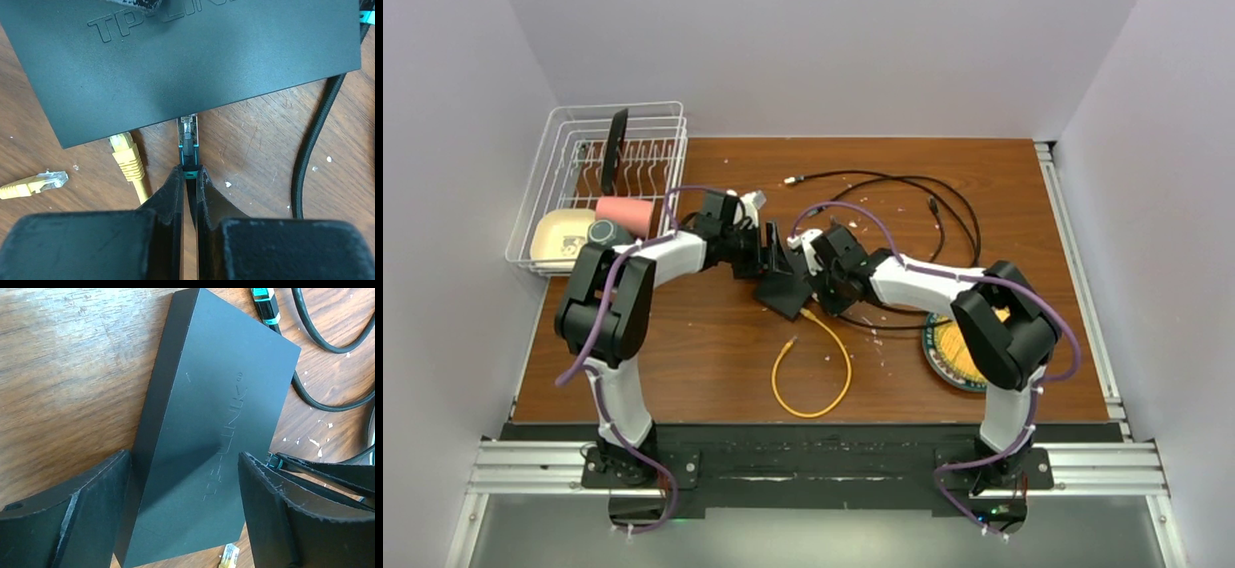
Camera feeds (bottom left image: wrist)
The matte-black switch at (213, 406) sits 34 mm from the gripper's fingertips.
